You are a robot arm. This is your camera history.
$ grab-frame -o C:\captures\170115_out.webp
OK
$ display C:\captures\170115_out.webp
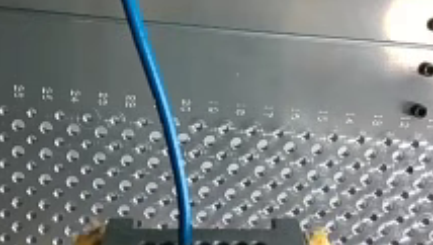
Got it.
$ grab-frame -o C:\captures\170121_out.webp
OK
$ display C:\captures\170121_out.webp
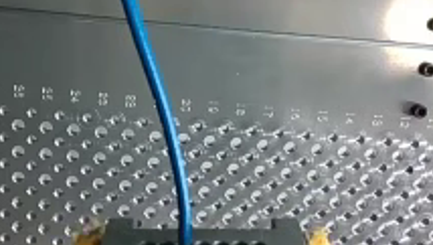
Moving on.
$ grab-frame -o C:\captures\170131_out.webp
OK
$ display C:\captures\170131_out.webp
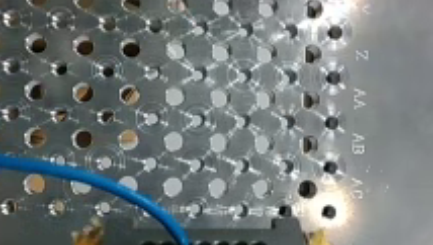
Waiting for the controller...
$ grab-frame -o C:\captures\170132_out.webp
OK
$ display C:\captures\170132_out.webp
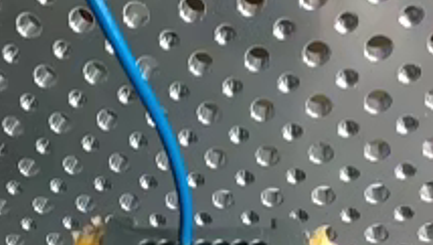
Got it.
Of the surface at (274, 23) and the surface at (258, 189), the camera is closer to the surface at (274, 23).
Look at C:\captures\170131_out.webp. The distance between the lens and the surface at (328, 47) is 0.28 meters.
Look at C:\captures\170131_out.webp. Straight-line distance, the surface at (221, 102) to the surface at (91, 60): 0.06 meters.
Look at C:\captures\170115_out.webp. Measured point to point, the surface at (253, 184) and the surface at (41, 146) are 0.16 meters apart.
